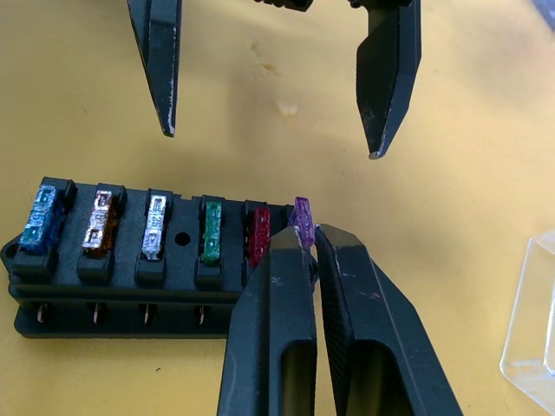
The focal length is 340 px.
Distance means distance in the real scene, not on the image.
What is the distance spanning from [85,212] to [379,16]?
129 millimetres

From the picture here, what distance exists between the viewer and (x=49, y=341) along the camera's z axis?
0.355ft

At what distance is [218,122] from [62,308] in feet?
0.353

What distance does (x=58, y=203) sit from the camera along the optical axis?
0.102 m

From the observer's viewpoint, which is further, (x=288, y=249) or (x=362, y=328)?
(x=288, y=249)

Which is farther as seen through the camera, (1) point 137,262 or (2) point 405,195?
(2) point 405,195

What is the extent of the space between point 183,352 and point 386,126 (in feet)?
0.355

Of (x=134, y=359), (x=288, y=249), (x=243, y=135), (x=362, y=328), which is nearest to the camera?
(x=362, y=328)

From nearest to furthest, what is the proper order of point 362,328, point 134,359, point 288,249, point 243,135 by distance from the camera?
point 362,328 < point 288,249 < point 134,359 < point 243,135

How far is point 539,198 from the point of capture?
227 mm

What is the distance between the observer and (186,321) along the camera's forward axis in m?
0.116

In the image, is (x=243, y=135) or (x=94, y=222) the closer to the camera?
(x=94, y=222)

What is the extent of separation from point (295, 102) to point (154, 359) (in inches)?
5.89

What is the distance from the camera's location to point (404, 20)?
12.3 cm

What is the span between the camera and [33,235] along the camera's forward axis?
9.2 centimetres

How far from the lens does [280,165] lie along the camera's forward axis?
172 mm

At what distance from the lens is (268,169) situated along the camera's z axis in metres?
0.169

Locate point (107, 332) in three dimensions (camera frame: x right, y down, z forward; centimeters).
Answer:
(-5.5, 4.0, 10.7)

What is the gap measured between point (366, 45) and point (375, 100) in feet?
0.086

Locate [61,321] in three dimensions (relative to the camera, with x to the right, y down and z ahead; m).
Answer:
(-0.068, 0.036, 0.105)

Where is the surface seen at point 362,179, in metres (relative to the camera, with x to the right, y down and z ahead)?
(0.044, -0.014, 0.184)

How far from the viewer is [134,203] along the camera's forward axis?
0.115 m
